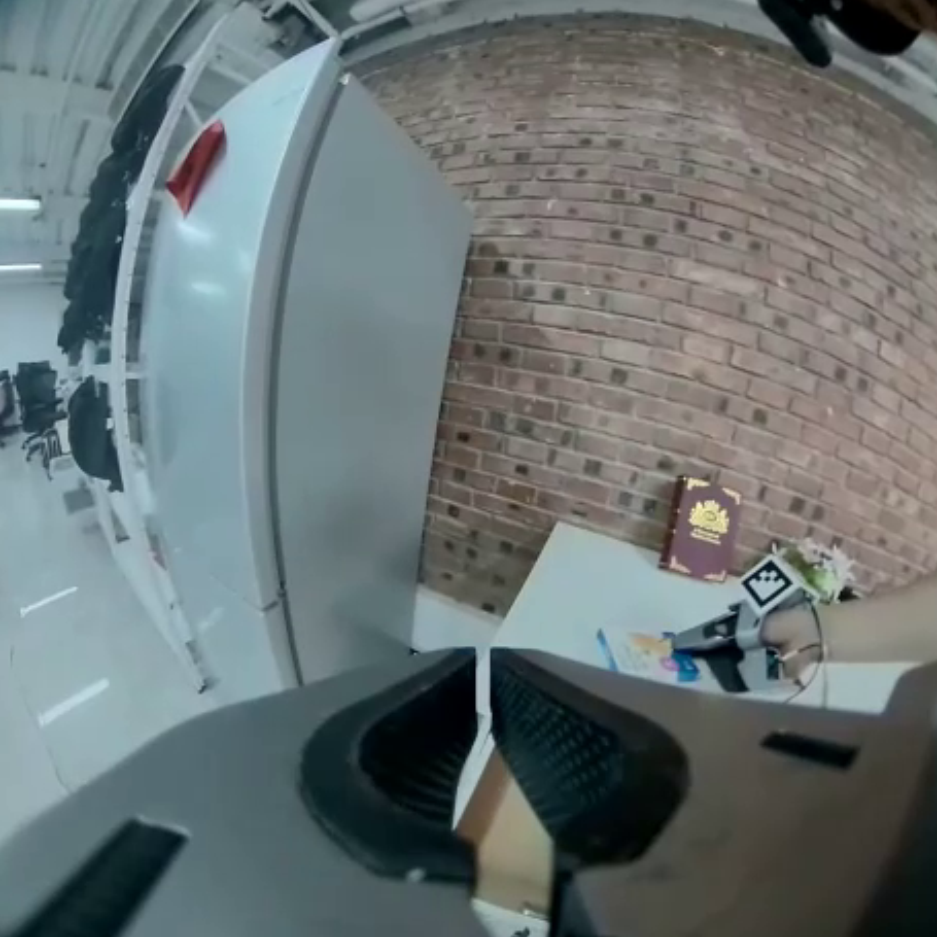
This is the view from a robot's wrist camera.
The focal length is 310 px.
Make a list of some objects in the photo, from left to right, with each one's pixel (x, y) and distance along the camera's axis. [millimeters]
- white refrigerator: [299, 314], 353 mm
- dark red book: [703, 528], 616 mm

